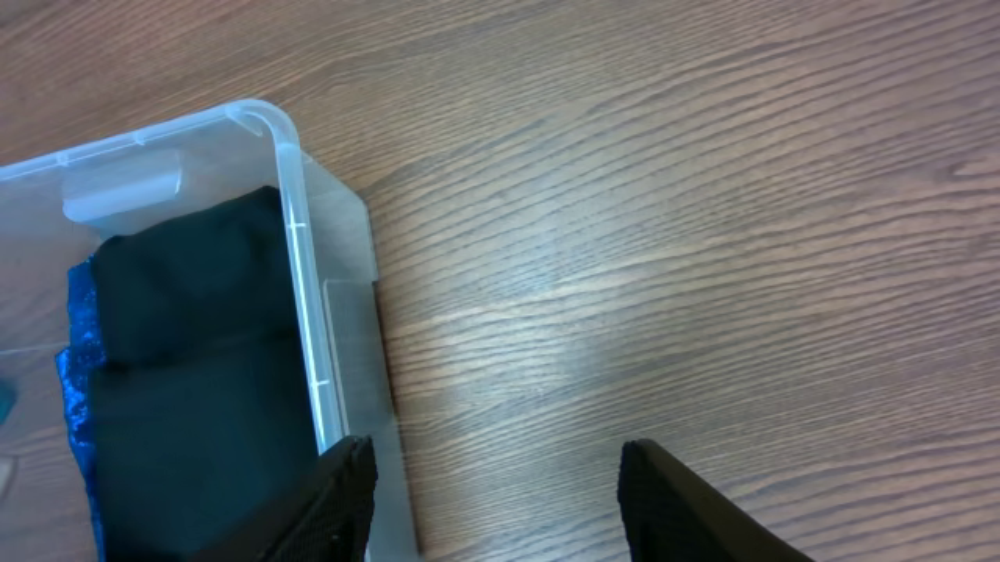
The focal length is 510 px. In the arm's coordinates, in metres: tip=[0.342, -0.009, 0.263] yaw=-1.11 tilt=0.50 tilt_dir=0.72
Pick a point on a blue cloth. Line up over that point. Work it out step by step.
Blue cloth: at (82, 356)
Spot straight below the gripper: (550, 349)
Error right in the image ~ -0.333 m
Error up in the image ~ -0.005 m
Image right, in the arm's axes = (cos(yaw), sin(yaw)) = (cos(-1.11), sin(-1.11)) = (0.445, -0.896)
Image up, in the arm's axes = (-sin(yaw), cos(yaw)) = (0.896, 0.445)
Move = error right * image right + error up * image up = -0.333 * (0.445, -0.896) + (-0.005) * (0.896, 0.445) = (-0.153, 0.296) m
Target = tip + move = (0.342, -0.009) + (-0.153, 0.296) = (0.189, 0.287) m
Length of the move = sqrt((-0.153)**2 + 0.296**2) = 0.333 m
Lined up to begin with (within 0.02 m)? 0.333 >= 0.02, so no
